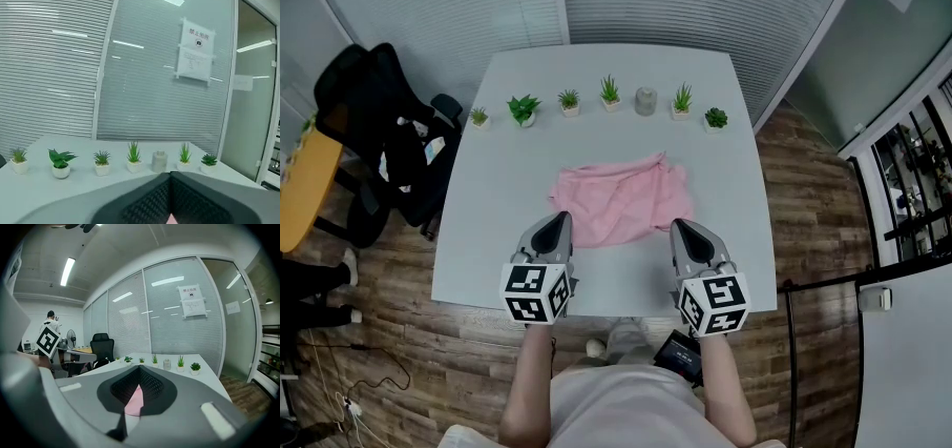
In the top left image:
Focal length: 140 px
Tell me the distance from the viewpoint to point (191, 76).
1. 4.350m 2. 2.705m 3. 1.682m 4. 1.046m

4.

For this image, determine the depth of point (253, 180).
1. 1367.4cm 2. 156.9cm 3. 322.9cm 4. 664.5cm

2.

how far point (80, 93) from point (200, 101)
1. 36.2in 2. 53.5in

1.

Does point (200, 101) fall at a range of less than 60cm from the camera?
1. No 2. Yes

1.

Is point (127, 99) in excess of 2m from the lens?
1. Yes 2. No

2.

